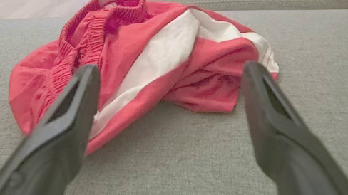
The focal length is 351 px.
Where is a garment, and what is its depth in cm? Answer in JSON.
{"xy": [137, 54], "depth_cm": 27.8}
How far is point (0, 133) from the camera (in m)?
0.275
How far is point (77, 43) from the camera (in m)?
0.314
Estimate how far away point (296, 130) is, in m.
0.080
